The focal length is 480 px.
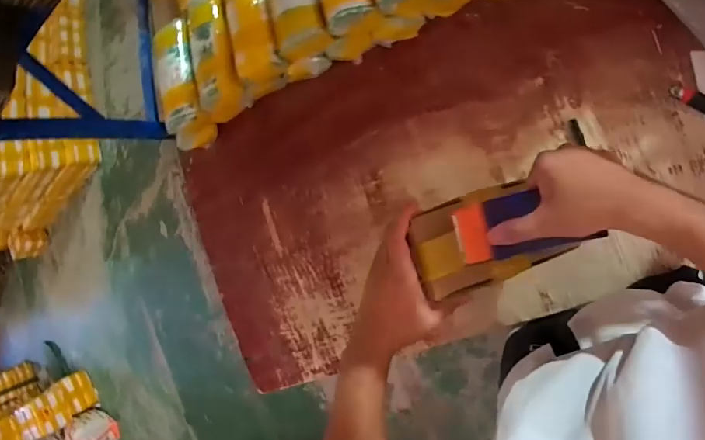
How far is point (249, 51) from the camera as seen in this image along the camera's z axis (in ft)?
2.645

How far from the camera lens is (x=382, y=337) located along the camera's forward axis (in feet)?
1.627

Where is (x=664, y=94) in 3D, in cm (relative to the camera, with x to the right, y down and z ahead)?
(49.2, -23.3, 64.8)

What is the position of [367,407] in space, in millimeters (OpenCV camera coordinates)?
(10, 194, 473)

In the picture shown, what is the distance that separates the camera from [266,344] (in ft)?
3.473

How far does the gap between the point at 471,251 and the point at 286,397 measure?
5.267 feet

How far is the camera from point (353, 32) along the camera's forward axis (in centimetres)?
81.8

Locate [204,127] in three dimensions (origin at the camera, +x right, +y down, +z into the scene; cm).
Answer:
(-32.9, -20.7, 99.9)

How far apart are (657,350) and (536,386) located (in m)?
0.115

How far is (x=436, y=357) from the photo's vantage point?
1.655 m

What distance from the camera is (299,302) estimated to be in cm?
100.0

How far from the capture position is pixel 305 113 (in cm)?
96.9

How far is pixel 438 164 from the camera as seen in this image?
840 millimetres

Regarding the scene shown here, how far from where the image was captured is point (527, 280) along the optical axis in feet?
2.488
